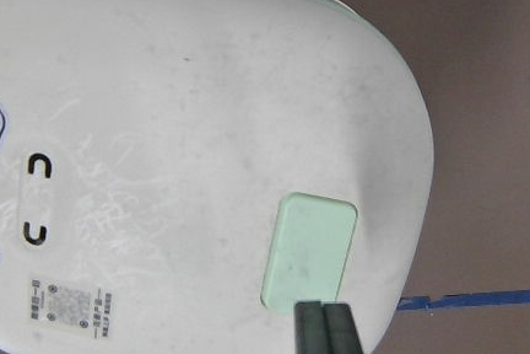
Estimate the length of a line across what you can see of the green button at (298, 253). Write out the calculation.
True span ~ 2.6 cm
Endpoints: (269, 247), (344, 263)
Span in the image = sqrt((344 - 269)**2 + (263 - 247)**2) = 77 px
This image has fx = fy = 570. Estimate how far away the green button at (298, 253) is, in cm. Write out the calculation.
Depth = focal length * true span / span in the image = 570 * 2.6 / 77 = 19.2 cm
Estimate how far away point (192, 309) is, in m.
0.20
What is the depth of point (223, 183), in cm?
18.5
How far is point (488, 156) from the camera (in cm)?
36.2
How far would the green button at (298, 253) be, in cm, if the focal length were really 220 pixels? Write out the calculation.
Depth = focal length * true span / span in the image = 220 * 2.6 / 77 = 7.4 cm
